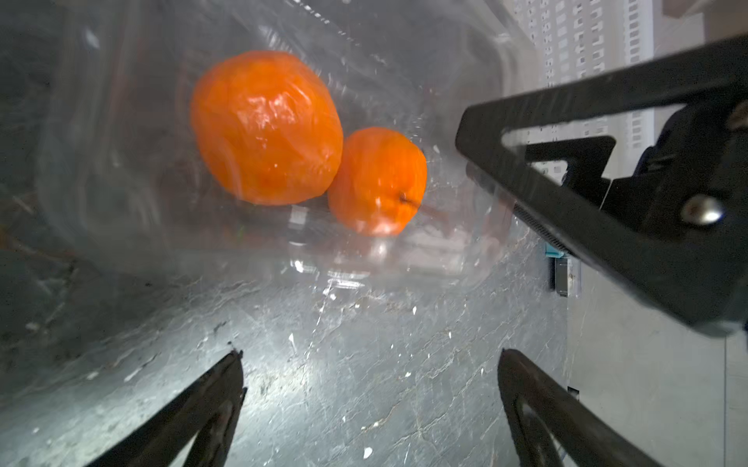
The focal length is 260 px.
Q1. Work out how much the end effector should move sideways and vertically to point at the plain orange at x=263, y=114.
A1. 3.8 cm to the left and 7.9 cm up

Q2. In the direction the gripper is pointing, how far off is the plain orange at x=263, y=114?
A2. 3.5 cm

